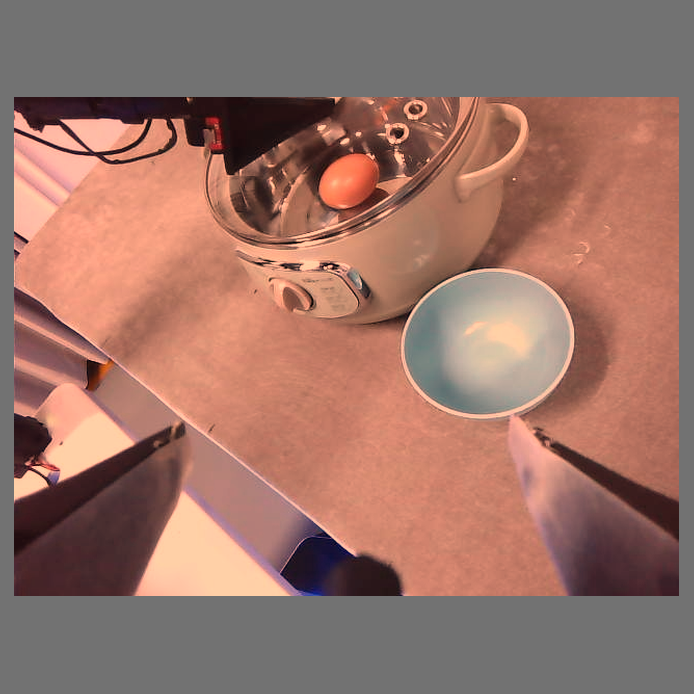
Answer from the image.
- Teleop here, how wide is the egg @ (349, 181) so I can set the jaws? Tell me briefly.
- It's about 5.3 centimetres across.
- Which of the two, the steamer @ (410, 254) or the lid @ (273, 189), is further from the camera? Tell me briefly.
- The lid is deeper.
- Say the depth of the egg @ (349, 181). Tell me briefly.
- Roughly 41.8 centimetres from the viewpoint.
